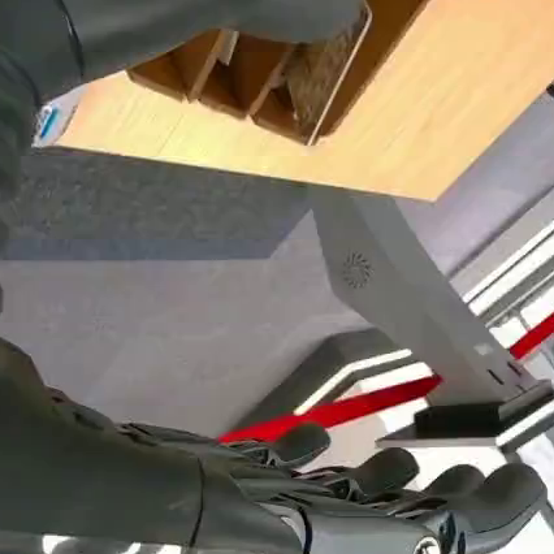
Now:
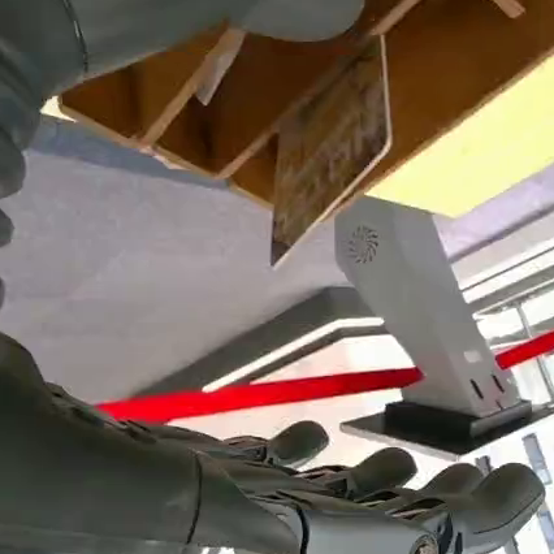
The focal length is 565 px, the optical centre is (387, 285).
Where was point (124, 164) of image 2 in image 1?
[117, 251]
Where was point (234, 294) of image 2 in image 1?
[245, 363]
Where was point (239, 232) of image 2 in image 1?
[238, 297]
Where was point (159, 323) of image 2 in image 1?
[177, 407]
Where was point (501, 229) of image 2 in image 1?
[487, 244]
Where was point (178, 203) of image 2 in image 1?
[175, 280]
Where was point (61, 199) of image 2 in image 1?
[64, 298]
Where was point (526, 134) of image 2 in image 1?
[473, 96]
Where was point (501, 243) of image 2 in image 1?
[490, 257]
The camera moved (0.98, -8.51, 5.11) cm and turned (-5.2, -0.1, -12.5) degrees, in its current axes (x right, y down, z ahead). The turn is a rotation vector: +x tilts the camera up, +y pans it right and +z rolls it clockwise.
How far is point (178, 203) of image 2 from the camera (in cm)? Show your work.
In image 1: (175, 280)
Lens distortion: small
With the camera's turn undone = (175, 280) rotated by (5.2, 0.1, 12.5) degrees = (186, 183)
Disparity in y = 183 - 203 = -20 px
Pixels from centre = 183 - 285 = -102 px
Depth = (focal length × move down - pixels from centre × move ahead) / disparity = (565 × (-8.51) - (-102) × 5.11) / (-20) = (-4808.15 - (-521.22)) / (-20) = -4286.93 / (-20) = 214.3 cm
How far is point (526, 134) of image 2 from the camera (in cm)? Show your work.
In image 1: (473, 96)
Lens distortion: small
With the camera's turn undone = (473, 96) rotated by (5.2, 0.1, 12.5) degrees = (523, 62)
Disparity in y = 62 - 134 = -72 px
Pixels from centre = 62 - 285 = -223 px
Depth = (focal length × move down - pixels from centre × move ahead) / disparity = (565 × (-8.51) - (-223) × 5.11) / (-72) = (-4808.15 - (-1139.53)) / (-72) = -3668.62 / (-72) = 51.0 cm
